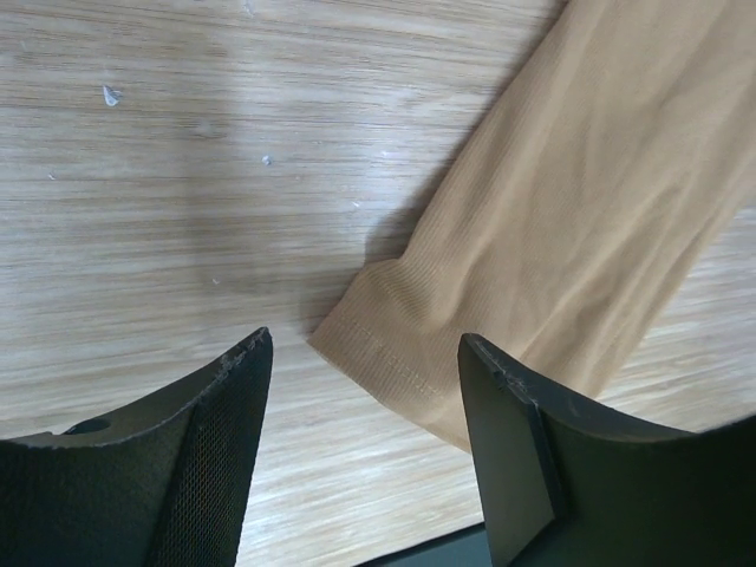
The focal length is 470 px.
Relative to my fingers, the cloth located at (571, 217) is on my right.
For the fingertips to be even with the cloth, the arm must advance 3 inches.
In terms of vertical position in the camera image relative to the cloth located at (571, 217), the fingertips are further down.
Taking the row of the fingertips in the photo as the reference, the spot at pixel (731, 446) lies below it.
